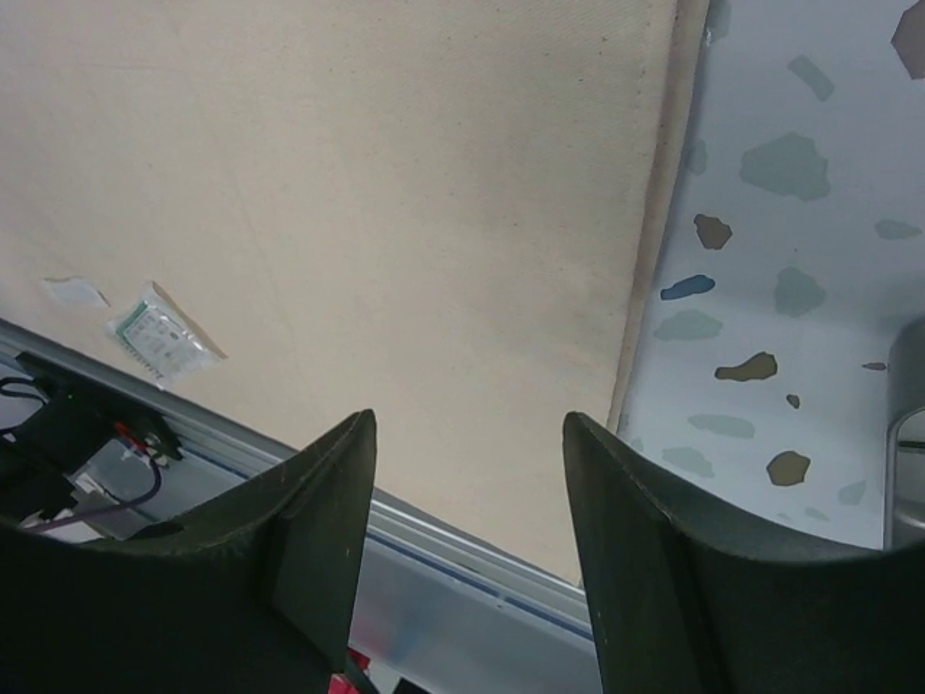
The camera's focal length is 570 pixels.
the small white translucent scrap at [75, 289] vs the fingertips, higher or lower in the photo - higher
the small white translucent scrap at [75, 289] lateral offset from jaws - left by 0.26 m
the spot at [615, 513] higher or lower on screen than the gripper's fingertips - lower
